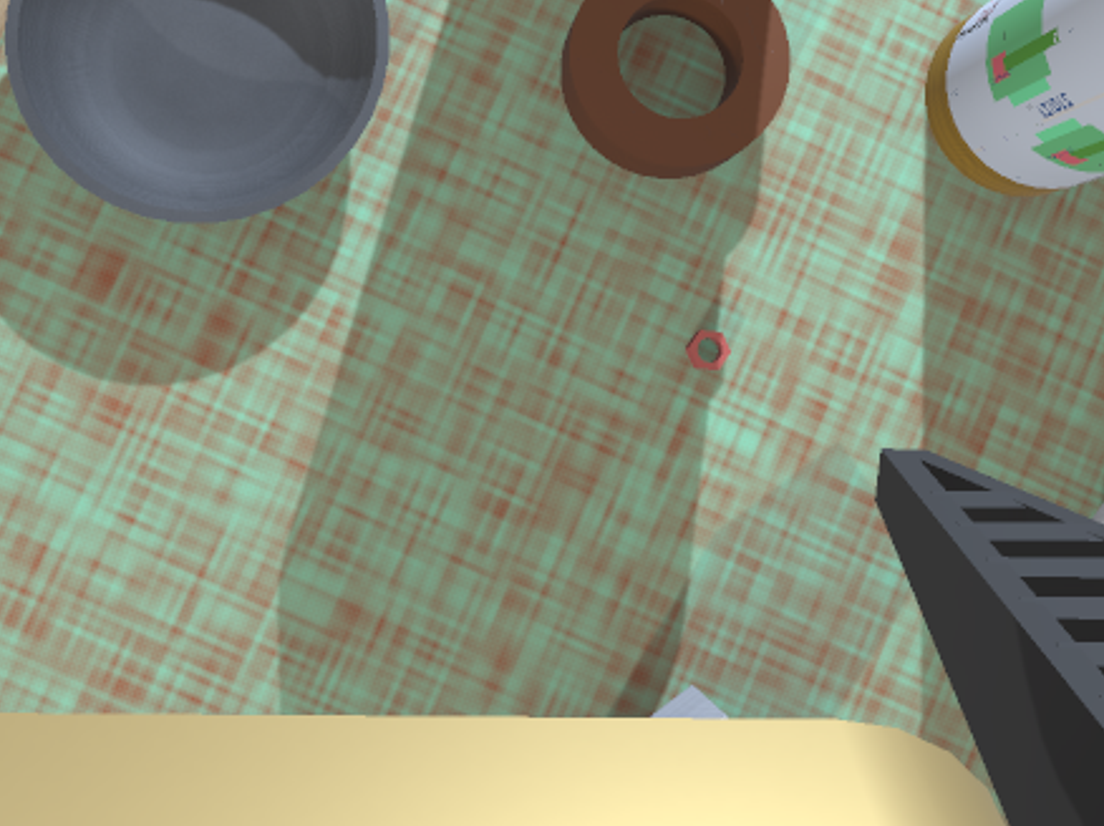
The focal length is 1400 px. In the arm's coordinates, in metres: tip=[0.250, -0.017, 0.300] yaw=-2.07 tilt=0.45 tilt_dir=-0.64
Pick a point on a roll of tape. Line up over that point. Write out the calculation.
Roll of tape: pixel (717, 13)
Where the gripper would land: (383, 433)
Offset right in the picture ≈ 0.083 m
Offset up in the picture ≈ 0.107 m
Picture right, in the arm's axes = (cos(yaw), sin(yaw)) = (cos(-2.07), sin(-2.07)) = (-0.479, -0.878)
Picture up, in the arm's axes = (-sin(yaw), cos(yaw)) = (0.878, -0.479)
Move = offset right · picture right + offset up · picture up = 0.083 · (-0.479, -0.878) + 0.107 · (0.878, -0.479) = (0.054, -0.124) m
Goal = tip + move = (0.250, -0.017) + (0.054, -0.124) = (0.304, -0.141) m
Length of the move = √(0.054² + (-0.124)²) = 0.135 m
Lined up to begin with (within 0.02 m)? 0.135 ≥ 0.02, so no
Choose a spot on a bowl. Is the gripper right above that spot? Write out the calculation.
Bowl: pixel (197, 39)
Where the gripper would land: (383, 433)
Offset right in the picture ≈ -0.049 m
Offset up in the picture ≈ 0.100 m
Picture right, in the arm's axes = (cos(yaw), sin(yaw)) = (cos(-2.07), sin(-2.07)) = (-0.479, -0.878)
Picture up, in the arm's axes = (-sin(yaw), cos(yaw)) = (0.878, -0.479)
Move = offset right · picture right + offset up · picture up = -0.049 · (-0.479, -0.878) + 0.100 · (0.878, -0.479) = (0.111, -0.005) m
Goal = tip + move = (0.250, -0.017) + (0.111, -0.005) = (0.361, -0.022) m
Length of the move = √(0.111² + (-0.005)²) = 0.111 m
Lined up (within 0.02 m)? 0.111 ≥ 0.02, so no
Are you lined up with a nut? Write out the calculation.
Nut: pixel (719, 343)
Where the gripper would land: (383, 433)
Offset right in the picture ≈ 0.086 m
Offset up in the picture ≈ 0.024 m
Picture right, in the arm's axes = (cos(yaw), sin(yaw)) = (cos(-2.07), sin(-2.07)) = (-0.479, -0.878)
Picture up, in the arm's axes = (-sin(yaw), cos(yaw)) = (0.878, -0.479)
Move = offset right · picture right + offset up · picture up = 0.086 · (-0.479, -0.878) + 0.024 · (0.878, -0.479) = (-0.020, -0.087) m
Goal = tip + move = (0.250, -0.017) + (-0.020, -0.087) = (0.230, -0.104) m
Length of the move = √((-0.020)² + (-0.087)²) = 0.089 m
Lined up (within 0.02 m)? 0.089 ≥ 0.02, so no
